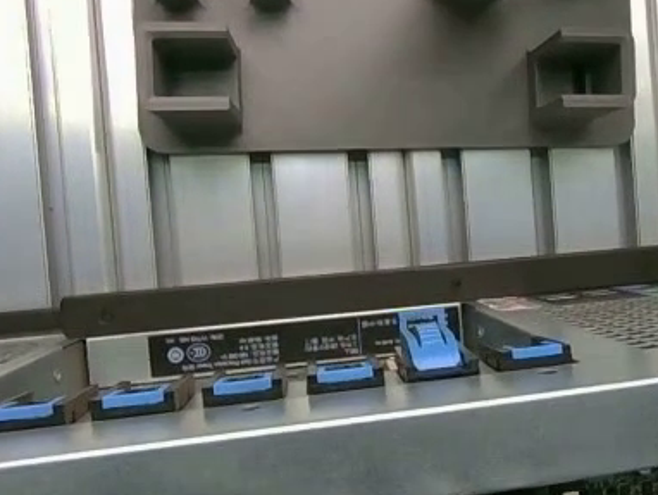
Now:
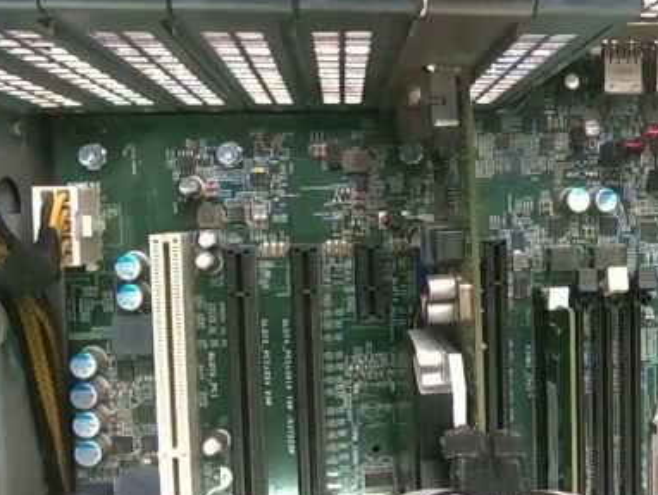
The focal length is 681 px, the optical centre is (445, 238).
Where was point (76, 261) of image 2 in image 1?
out of view
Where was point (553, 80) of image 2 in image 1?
hidden
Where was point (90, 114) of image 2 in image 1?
hidden
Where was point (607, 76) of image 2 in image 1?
hidden
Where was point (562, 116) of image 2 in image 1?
hidden
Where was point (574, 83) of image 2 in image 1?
hidden
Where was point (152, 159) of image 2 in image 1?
hidden
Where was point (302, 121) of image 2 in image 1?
hidden
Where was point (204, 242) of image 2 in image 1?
out of view
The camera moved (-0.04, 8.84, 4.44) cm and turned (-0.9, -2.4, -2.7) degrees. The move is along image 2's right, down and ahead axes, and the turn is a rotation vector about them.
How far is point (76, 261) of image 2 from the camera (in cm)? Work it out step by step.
In image 1: out of view, so can't triangulate
Depth by eye ≈ 19.1 cm
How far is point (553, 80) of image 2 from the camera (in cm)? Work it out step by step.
In image 1: hidden, so can't triangulate
Depth by eye ≈ 22.9 cm
